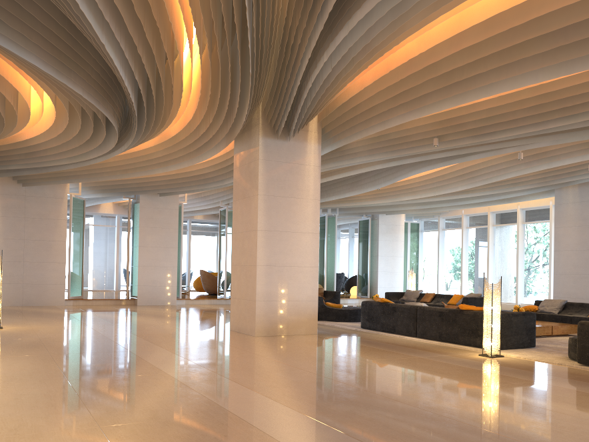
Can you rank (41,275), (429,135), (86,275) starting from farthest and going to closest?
(86,275)
(41,275)
(429,135)

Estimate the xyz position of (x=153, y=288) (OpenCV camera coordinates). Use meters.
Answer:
(-4.51, 2.17, 19.12)

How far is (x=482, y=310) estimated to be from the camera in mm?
9123

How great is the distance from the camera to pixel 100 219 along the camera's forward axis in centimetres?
2600

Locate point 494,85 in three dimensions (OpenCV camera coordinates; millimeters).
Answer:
(2601, -1767, 7729)

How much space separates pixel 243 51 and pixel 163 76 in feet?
5.36

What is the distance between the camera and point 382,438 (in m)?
3.96

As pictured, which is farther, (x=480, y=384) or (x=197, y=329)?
(x=197, y=329)

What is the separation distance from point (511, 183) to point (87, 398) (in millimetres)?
13309

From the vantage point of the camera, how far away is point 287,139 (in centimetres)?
1086

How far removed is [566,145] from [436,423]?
8.96 m

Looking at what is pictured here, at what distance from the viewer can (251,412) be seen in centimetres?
469

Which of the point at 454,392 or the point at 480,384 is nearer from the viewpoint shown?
the point at 454,392

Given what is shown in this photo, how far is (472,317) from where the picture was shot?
9128mm

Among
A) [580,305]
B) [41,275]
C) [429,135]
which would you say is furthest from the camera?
[41,275]

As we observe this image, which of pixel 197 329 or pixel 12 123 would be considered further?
pixel 12 123

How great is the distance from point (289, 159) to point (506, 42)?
15.9ft

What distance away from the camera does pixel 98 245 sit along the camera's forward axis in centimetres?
2588

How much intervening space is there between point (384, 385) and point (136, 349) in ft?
13.4

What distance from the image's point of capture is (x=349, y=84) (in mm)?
9183

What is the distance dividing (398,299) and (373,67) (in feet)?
37.0

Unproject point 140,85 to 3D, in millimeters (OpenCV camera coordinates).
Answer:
(-2080, -1836, 8331)

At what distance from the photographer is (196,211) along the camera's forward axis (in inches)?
990
